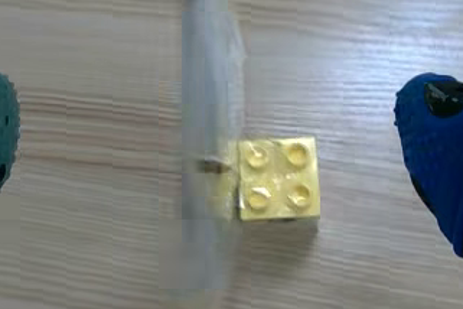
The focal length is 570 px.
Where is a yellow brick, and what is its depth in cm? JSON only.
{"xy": [277, 168], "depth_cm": 24.7}
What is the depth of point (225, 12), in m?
0.326
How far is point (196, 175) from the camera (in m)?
0.294
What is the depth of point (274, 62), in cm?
31.3
